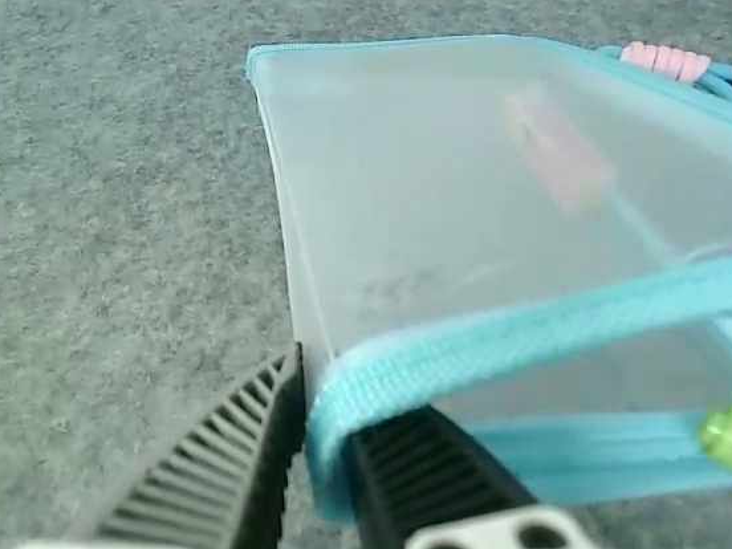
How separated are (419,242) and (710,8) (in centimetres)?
15.3

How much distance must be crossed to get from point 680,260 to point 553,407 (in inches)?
2.68

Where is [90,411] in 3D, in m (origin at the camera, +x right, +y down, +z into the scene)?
(-0.090, 0.045, 0.197)

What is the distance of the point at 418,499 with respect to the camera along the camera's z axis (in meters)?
0.085

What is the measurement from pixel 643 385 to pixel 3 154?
257 mm

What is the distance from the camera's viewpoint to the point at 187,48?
26.8 cm

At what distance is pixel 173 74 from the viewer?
260 mm

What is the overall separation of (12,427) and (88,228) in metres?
0.075

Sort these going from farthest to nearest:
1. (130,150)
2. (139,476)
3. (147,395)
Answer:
(130,150) → (147,395) → (139,476)

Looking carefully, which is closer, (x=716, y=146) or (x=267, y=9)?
(x=716, y=146)

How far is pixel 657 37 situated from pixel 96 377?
241mm

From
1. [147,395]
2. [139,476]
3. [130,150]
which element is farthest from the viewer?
[130,150]

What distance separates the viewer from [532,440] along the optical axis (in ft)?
0.480

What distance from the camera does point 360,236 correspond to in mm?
203

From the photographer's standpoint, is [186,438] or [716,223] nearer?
[186,438]

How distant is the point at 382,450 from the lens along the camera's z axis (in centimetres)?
9.7

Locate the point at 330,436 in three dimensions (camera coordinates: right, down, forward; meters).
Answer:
(-0.006, 0.028, 0.104)

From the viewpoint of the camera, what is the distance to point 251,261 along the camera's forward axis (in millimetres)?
213

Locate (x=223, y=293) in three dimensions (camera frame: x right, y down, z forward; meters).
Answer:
(-0.050, 0.007, 0.209)

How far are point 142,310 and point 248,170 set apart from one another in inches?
2.57

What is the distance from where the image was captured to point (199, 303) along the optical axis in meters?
0.209

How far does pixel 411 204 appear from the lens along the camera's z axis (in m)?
0.210

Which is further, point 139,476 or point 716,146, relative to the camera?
point 716,146
